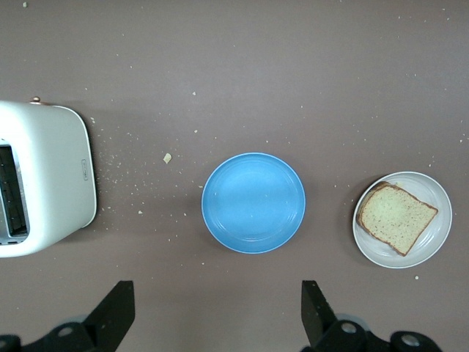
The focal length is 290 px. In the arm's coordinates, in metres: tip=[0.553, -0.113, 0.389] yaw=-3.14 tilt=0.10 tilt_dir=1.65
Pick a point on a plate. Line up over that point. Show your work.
Plate: at (253, 196)
Spot straight below the gripper: (229, 174)
Offset right in the picture ≈ 0.044 m
Offset up in the picture ≈ -0.044 m
Picture right, in the arm's axes = (cos(yaw), sin(yaw)) = (cos(-3.14), sin(-3.14)) = (-1.000, -0.002)
Picture up, in the arm's axes = (-sin(yaw), cos(yaw)) = (0.002, -1.000)
Move = offset right · picture right + offset up · picture up = 0.044 · (-1.000, -0.002) + (-0.044) · (0.002, -1.000) = (-0.044, 0.044) m
Goal = tip + move = (0.553, -0.113) + (-0.044, 0.044) = (0.509, -0.069) m
Distance to move = √((-0.044)² + 0.044²) = 0.062 m
Lined up before moving (within 0.02 m)? 0.062 ≥ 0.02, so no
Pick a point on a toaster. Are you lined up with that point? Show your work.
Toaster: at (47, 186)
Spot straight below the gripper: (229, 174)
Offset right in the picture ≈ -0.258 m
Offset up in the picture ≈ 0.012 m (measured in the arm's xy plane; from this camera angle, the point appears below the landing spot)
Picture right, in the arm's axes = (cos(yaw), sin(yaw)) = (cos(-3.14), sin(-3.14)) = (-1.000, -0.002)
Picture up, in the arm's axes = (-sin(yaw), cos(yaw)) = (0.002, -1.000)
Move = offset right · picture right + offset up · picture up = -0.258 · (-1.000, -0.002) + 0.012 · (0.002, -1.000) = (0.258, -0.011) m
Goal = tip + move = (0.553, -0.113) + (0.258, -0.011) = (0.811, -0.124) m
Distance to move = √(0.258² + (-0.011)²) = 0.258 m
Lined up (within 0.02 m)? 0.258 ≥ 0.02, so no
